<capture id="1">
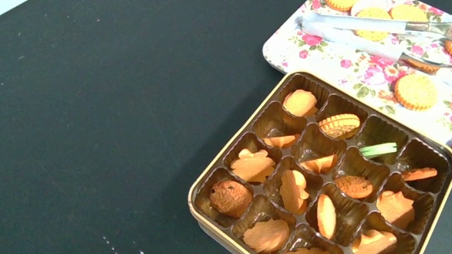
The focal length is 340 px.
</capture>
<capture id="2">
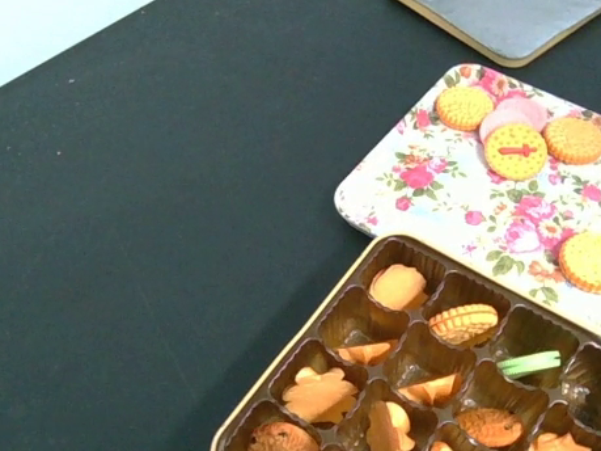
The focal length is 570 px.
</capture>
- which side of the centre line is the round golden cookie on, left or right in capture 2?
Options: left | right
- right
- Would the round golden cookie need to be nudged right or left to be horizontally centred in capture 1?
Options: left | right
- left
